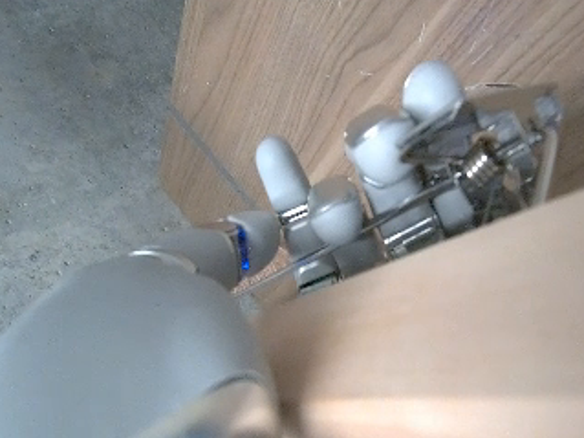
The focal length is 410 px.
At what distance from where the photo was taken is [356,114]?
37.7 cm

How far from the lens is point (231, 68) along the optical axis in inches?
18.71

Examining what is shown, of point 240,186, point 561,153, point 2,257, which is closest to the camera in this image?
point 561,153

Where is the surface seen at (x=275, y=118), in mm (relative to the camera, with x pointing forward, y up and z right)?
(462, 100, -14)

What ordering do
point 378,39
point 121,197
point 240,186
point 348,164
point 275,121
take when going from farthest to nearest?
point 121,197, point 240,186, point 275,121, point 348,164, point 378,39

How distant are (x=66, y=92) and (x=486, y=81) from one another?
30.76 inches

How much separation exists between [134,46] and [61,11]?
13.2 centimetres

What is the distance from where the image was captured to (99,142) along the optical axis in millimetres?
813

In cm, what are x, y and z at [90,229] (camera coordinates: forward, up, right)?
(74.8, -2.1, -33.6)

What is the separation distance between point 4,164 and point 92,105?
0.574 ft

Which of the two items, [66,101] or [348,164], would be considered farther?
[66,101]

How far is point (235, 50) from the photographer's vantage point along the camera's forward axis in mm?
455

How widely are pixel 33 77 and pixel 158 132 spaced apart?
0.702 ft

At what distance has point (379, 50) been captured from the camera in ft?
1.07

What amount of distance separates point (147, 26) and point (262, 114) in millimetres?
604

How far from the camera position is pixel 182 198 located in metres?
0.77

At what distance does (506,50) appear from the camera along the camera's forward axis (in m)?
0.26

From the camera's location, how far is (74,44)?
874 mm

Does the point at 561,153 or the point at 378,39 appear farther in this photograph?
the point at 378,39

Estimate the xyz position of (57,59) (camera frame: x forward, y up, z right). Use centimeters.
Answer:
(84.9, 26.7, -42.5)

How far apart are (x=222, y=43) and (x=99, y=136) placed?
45.0 cm

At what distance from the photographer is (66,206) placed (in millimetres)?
750
